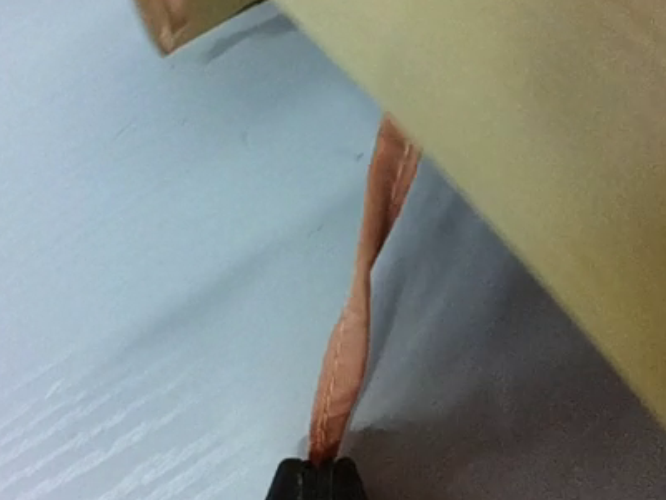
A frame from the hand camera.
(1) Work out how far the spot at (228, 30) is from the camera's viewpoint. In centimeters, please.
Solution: 14.3 cm
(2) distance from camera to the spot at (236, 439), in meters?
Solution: 0.105 m
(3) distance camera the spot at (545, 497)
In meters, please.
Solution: 0.100 m
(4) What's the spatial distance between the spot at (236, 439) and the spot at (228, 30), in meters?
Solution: 0.102 m
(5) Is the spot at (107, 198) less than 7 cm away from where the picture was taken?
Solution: no
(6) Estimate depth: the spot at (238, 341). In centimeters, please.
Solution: 11.3 cm
